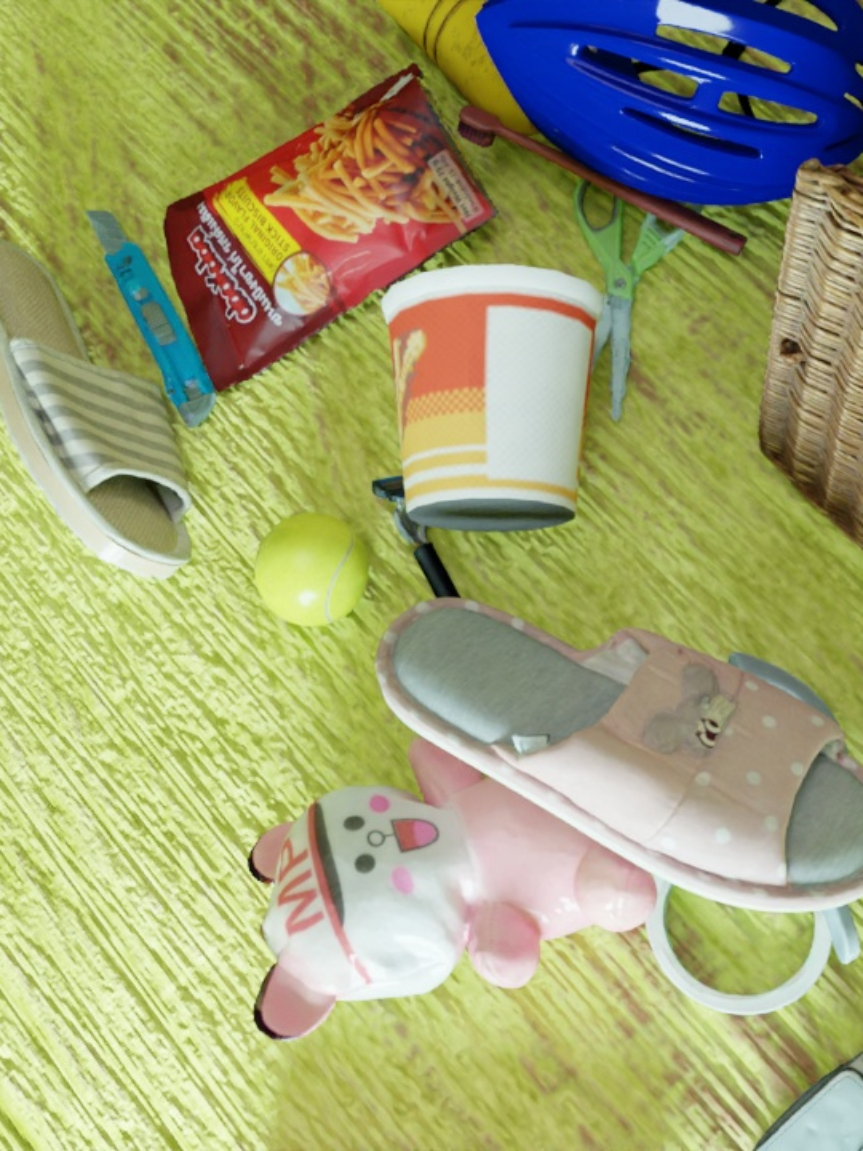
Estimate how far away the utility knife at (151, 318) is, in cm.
95.1
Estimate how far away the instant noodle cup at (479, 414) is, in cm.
81.7
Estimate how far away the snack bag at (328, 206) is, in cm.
92.7
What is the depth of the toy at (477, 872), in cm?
76.1
